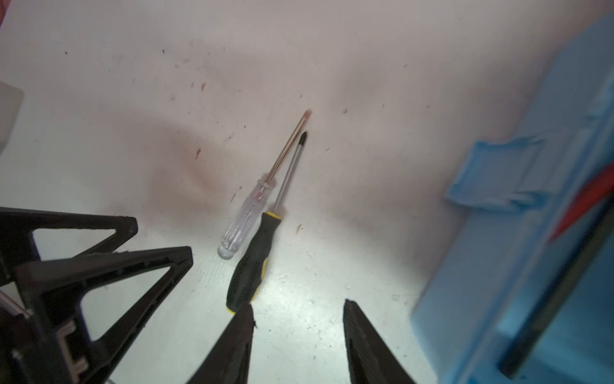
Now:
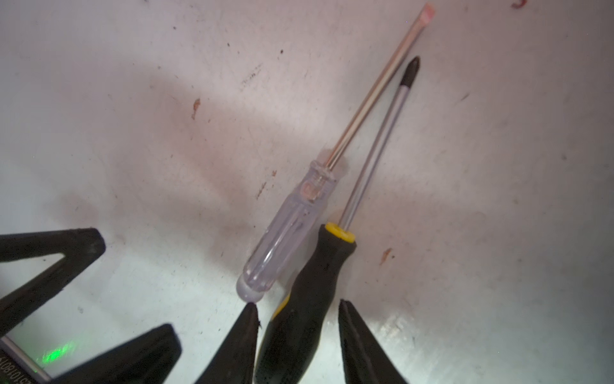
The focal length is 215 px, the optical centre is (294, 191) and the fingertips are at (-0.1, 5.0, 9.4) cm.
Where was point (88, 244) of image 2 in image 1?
[130, 226]
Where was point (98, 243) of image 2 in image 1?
[135, 226]
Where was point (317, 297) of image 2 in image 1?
[260, 247]
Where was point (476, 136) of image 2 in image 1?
[334, 167]
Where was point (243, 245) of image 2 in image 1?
[222, 230]
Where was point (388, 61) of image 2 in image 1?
[292, 132]
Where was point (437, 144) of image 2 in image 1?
[318, 170]
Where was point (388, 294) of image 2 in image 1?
[301, 250]
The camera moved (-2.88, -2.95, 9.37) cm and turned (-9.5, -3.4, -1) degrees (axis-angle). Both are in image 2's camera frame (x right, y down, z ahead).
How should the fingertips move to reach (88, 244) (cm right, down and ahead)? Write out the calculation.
Same point in image 1: (130, 226)
Lens distortion: small
With the camera's turn undone = (130, 226) rotated by (9.5, 3.4, 1) degrees = (151, 187)
Disparity in x = 151 - 88 = 63 px
Pixels from centre = 151 - 294 = -143 px
Depth = (focal length · move right - pixels from centre · move ahead) / disparity = (215 · (-2.88) - (-143) · 9.37) / 63 = (-619.2 - (-1339.91)) / 63 = 720.71 / 63 = 11.4 cm
Right of the camera ≈ -10.9 cm
Down from the camera ≈ 2.6 cm
Offset = (right, down, depth) - fingertips = (-10.9, 2.6, 11.4) - (-0.1, 5.0, 9.4) = (-10.8, -2.4, 2.0) cm
Between the fingers? no
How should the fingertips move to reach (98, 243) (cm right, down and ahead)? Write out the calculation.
Same point in image 1: (135, 226)
Lens distortion: small
With the camera's turn undone = (135, 226) rotated by (9.5, 3.4, 1) degrees = (155, 187)
Disparity in x = 155 - 98 = 57 px
Pixels from centre = 155 - 294 = -139 px
Depth = (focal length · move right - pixels from centre · move ahead) / disparity = (215 · (-2.88) - (-139) · 9.37) / 57 = (-619.2 - (-1302.43)) / 57 = 683.23 / 57 = 12.0 cm
Right of the camera ≈ -11.0 cm
Down from the camera ≈ 2.7 cm
Offset = (right, down, depth) - fingertips = (-11.0, 2.7, 12.0) - (-0.1, 5.0, 9.4) = (-10.9, -2.3, 2.6) cm
Between the fingers? no
